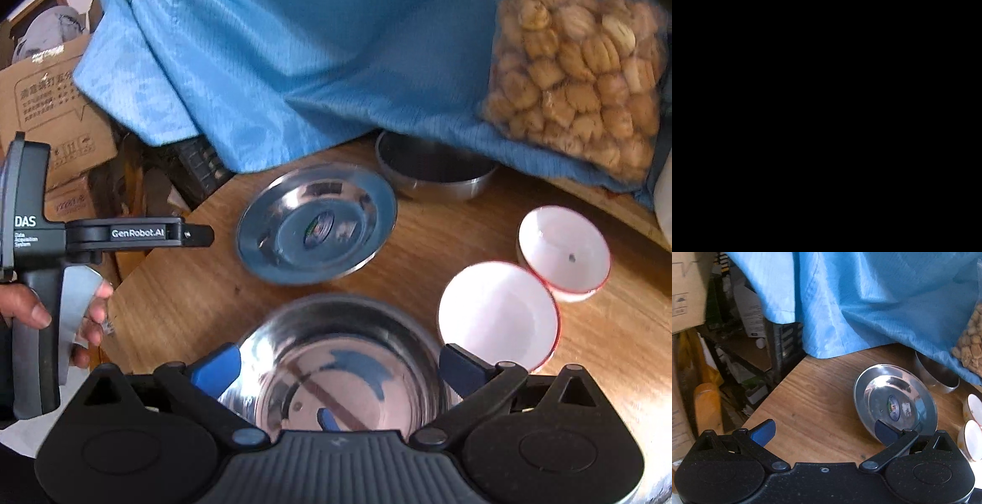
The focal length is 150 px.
Is the spot at (878, 334) further away from the camera than the steel plate at (895, 404)?
(A) No
(B) Yes
=> (B)
What's the distance to the spot at (776, 358) from the camera position?
(A) 9.0cm
(B) 24.8cm
(C) 14.9cm
(D) 41.3cm
=> (B)
Which sits closer to the camera, the spot at (717, 342) or the spot at (885, 288), in this frame?
(A) the spot at (717, 342)
(B) the spot at (885, 288)
=> (B)
Is the spot at (781, 255) nearer to the camera than the spot at (877, 444), or the other way round?
(A) the spot at (781, 255)
(B) the spot at (877, 444)
=> (A)
From this vantage point, how far off is the spot at (940, 381)?
(A) 27.6cm
(B) 40.4cm
=> (A)
What's the straight distance from the steel plate at (895, 404) over to the spot at (717, 342)?
(A) 21.3cm
(B) 44.2cm
=> (B)
